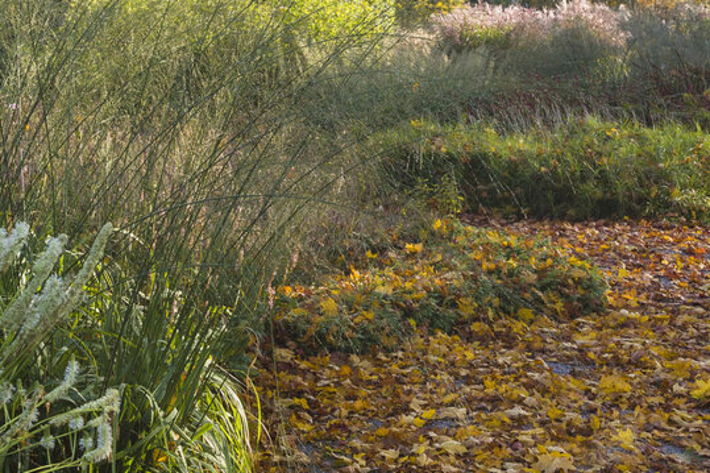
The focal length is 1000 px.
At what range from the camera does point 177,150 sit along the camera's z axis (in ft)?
12.3

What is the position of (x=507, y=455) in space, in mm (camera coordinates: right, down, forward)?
(559, 812, 3991)

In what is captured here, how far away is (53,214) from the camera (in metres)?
2.59

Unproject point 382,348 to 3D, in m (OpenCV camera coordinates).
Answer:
(0.12, 0.53, 4.95)

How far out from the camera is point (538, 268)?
19.7 feet

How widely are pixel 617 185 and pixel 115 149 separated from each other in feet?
18.3

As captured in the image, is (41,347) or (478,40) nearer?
(41,347)

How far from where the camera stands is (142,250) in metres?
2.91

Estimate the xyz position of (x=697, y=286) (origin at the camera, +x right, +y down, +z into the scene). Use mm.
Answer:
(2034, 280, 6429)

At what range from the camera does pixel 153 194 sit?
2.81 m

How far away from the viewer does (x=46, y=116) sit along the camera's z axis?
267cm

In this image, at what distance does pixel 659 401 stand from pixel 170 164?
2395 millimetres

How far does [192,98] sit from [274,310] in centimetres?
161

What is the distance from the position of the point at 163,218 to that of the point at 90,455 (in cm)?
150

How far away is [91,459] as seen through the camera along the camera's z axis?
132 cm

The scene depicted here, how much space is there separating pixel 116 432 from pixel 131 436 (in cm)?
16

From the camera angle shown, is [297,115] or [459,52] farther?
[459,52]

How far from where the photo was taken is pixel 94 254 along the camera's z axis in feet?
4.07

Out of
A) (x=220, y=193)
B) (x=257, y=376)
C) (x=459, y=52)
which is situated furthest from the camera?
(x=459, y=52)

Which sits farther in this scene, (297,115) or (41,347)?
(297,115)

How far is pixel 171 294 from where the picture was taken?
2625mm

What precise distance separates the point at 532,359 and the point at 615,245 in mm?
2521

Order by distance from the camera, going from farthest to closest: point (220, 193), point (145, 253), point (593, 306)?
point (593, 306), point (220, 193), point (145, 253)
